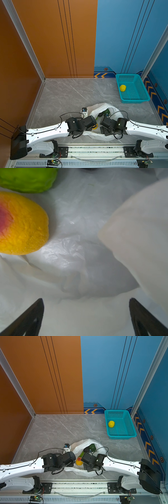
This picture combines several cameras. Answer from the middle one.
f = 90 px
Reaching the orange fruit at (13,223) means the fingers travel 6.4 centimeters to the left, 6.9 centimeters up and 2.5 centimeters forward.
